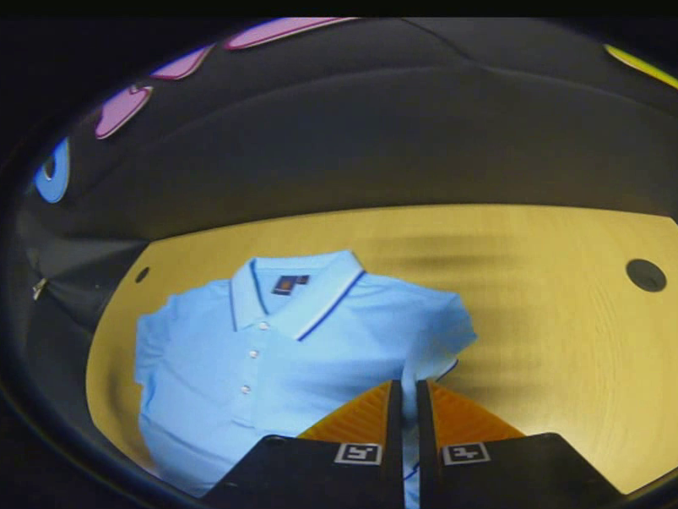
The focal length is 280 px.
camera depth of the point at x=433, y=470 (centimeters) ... 5.0
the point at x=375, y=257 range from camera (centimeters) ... 31.9
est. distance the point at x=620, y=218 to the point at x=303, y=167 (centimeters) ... 46.7
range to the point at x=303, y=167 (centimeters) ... 33.7
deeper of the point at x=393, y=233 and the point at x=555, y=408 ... point at x=393, y=233
